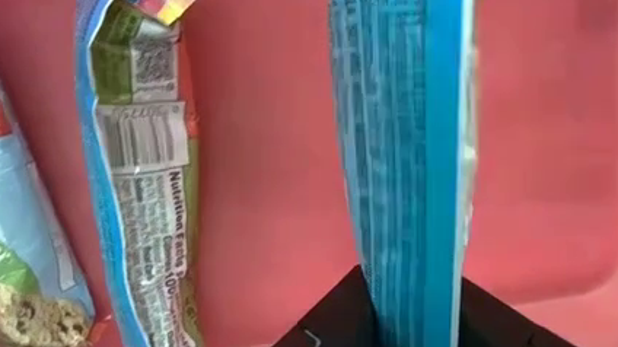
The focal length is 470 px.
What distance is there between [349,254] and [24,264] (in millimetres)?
101

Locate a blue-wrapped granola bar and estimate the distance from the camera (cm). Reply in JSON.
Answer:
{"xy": [408, 155], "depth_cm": 6.7}

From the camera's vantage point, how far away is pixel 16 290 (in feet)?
0.498

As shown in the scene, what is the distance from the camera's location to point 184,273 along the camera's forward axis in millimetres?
150

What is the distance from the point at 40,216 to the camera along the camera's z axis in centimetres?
15.5

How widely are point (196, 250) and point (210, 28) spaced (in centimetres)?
6.9

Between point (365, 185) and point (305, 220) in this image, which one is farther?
point (305, 220)

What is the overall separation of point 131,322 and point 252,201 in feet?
0.166

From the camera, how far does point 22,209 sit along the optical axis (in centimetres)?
15.0

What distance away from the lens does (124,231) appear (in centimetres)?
13.7

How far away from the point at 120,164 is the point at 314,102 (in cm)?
5.7

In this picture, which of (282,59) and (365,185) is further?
(282,59)

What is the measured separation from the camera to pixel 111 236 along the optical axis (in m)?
0.132

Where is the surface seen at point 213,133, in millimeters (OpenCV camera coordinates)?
(-29, -12, 152)

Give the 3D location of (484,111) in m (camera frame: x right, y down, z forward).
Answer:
(0.054, -0.019, 0.140)

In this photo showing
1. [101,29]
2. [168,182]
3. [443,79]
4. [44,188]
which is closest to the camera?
[443,79]

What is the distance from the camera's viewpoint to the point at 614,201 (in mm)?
143

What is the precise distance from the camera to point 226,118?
0.492ft
